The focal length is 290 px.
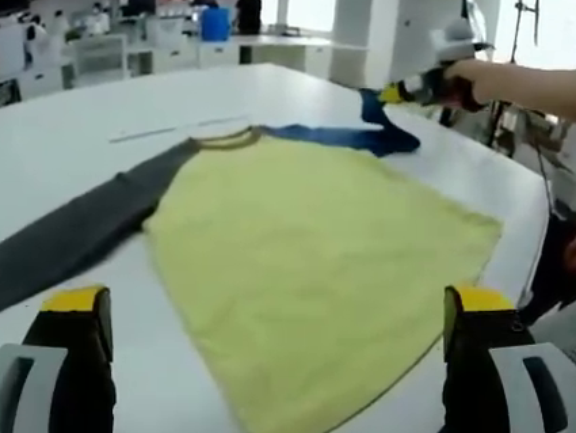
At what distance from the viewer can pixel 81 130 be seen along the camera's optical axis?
457 millimetres

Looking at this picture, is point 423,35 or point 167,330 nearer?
point 167,330

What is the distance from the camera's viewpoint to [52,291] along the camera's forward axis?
0.618 ft

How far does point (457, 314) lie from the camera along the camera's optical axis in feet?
0.28

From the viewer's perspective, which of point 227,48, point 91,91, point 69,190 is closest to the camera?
point 69,190

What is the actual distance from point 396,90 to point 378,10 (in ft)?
14.25

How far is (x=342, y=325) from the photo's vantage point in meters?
0.21

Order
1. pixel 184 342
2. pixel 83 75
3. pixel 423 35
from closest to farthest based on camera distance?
pixel 184 342 < pixel 83 75 < pixel 423 35

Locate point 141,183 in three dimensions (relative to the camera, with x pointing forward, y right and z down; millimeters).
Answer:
(328, -184, -36)

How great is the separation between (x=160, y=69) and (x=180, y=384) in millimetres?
2407

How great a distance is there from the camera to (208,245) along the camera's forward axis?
0.27 metres

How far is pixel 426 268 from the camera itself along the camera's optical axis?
266 millimetres

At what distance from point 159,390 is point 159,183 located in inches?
9.90

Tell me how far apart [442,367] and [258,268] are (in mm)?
181

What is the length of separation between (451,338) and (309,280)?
6.69 inches

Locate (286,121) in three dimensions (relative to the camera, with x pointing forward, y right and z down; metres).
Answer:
(0.560, -0.002, -0.191)

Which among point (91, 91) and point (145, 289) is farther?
point (91, 91)

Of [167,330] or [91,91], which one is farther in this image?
[91,91]

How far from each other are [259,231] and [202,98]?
0.52 metres

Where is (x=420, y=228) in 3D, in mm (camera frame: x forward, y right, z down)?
(314, 155, 19)

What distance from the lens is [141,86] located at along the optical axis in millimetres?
749

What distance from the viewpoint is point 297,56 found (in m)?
2.80

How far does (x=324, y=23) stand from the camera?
4525mm
